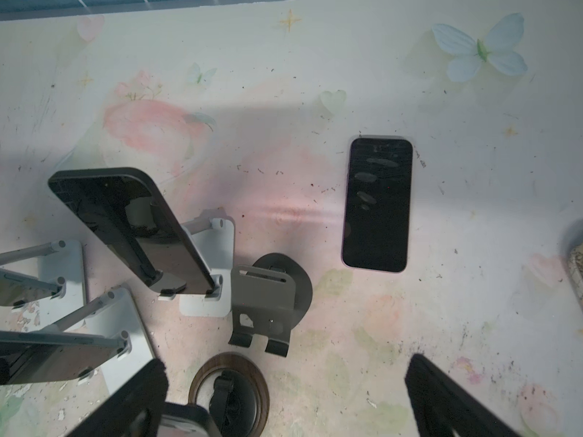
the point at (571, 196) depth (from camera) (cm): 28.0
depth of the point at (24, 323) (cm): 31.7
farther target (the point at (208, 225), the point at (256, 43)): point at (256, 43)
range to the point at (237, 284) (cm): 21.9
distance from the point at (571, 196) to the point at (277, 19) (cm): 41.8
